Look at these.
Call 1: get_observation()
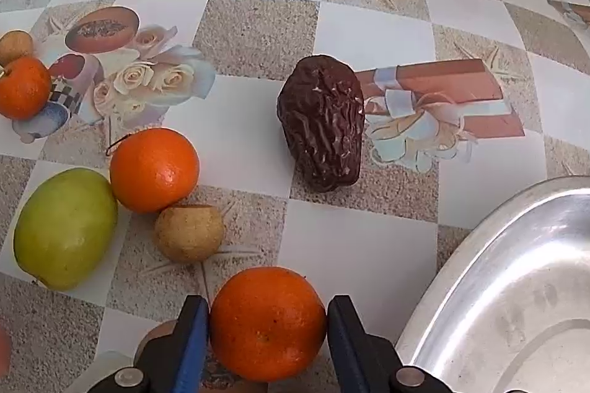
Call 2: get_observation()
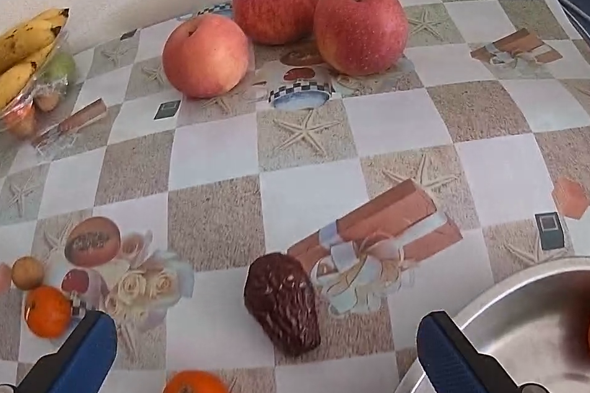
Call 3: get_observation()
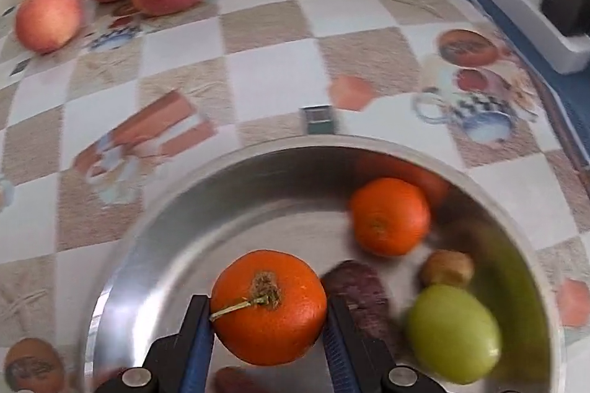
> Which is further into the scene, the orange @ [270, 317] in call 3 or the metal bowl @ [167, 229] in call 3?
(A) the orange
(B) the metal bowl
(B)
